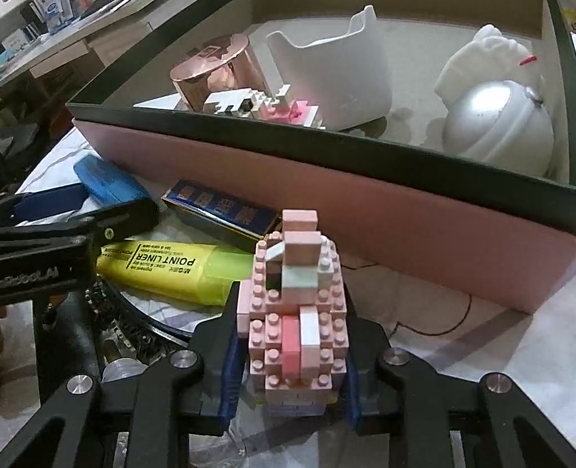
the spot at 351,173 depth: 95 millimetres
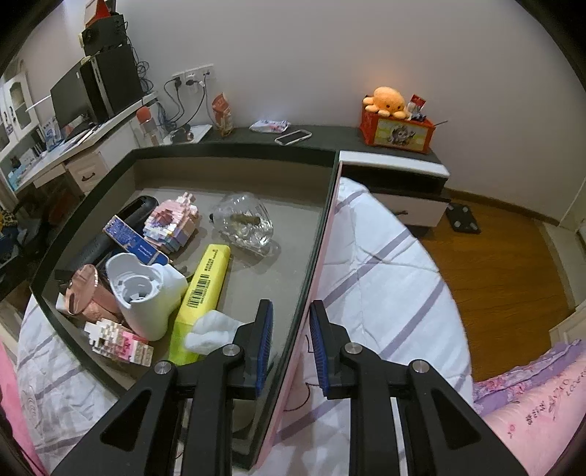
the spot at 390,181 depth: 869 millimetres
